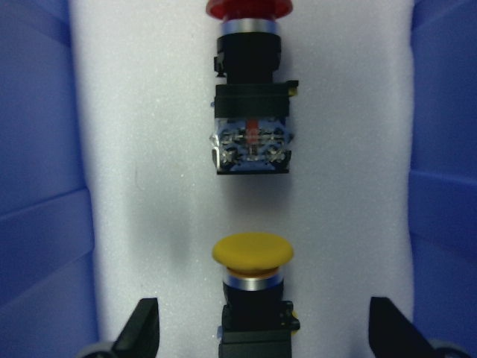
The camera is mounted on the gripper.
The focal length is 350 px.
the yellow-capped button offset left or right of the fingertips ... 0.4 inches left
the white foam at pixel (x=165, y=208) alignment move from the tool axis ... 2.1 inches left, then 1.6 inches up
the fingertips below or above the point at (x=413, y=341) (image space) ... above
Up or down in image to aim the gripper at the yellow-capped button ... up
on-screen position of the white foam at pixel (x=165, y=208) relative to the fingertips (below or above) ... above
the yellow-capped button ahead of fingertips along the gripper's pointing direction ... 0.2 inches
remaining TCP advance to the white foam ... 1.1 inches
